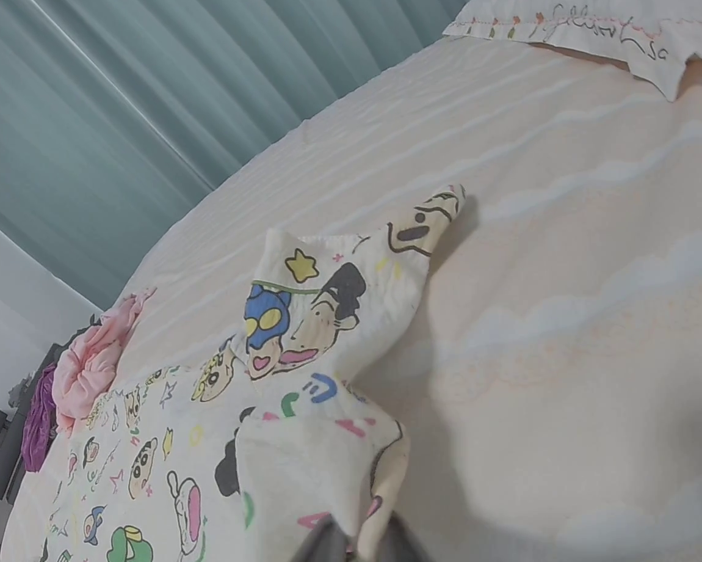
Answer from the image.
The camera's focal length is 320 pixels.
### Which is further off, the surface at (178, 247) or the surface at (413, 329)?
surface at (178, 247)

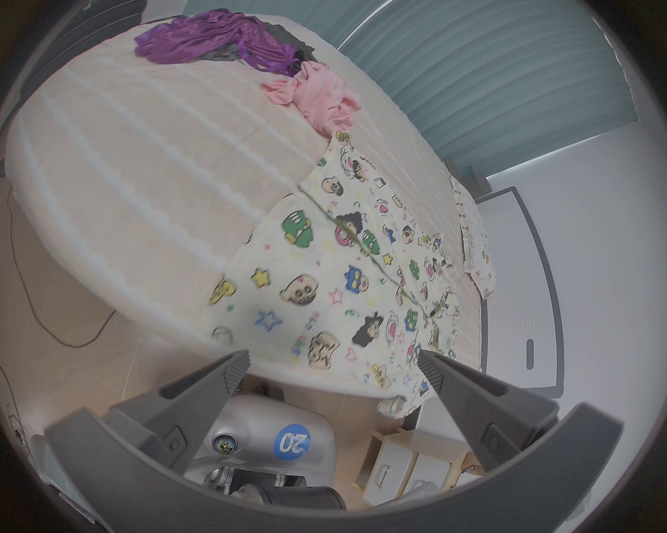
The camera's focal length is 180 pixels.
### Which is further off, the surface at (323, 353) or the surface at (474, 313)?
surface at (474, 313)

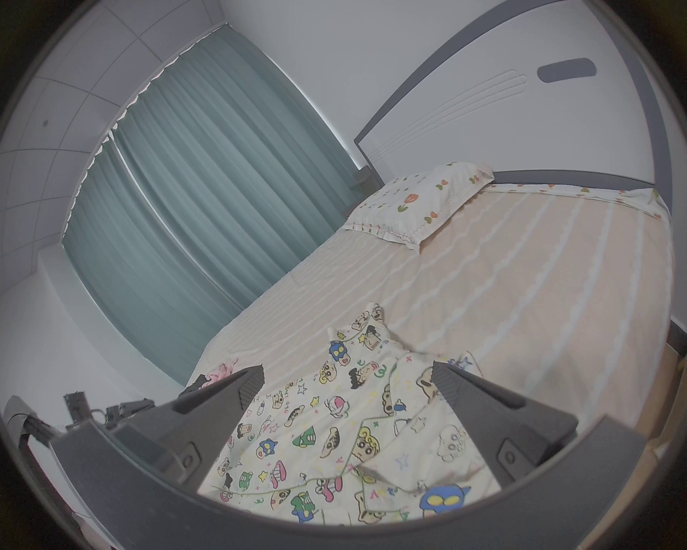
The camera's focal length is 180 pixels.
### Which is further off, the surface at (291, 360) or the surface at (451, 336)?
surface at (291, 360)

